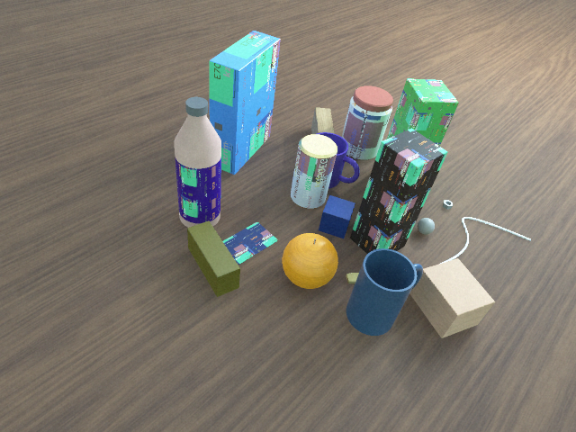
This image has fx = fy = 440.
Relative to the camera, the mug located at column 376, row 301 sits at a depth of 58.0cm.
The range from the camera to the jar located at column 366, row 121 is 85.9cm.
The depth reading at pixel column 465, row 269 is 66.3cm.
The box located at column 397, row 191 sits 63.5cm from the camera.
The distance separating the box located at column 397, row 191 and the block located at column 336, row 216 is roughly 13.0cm.
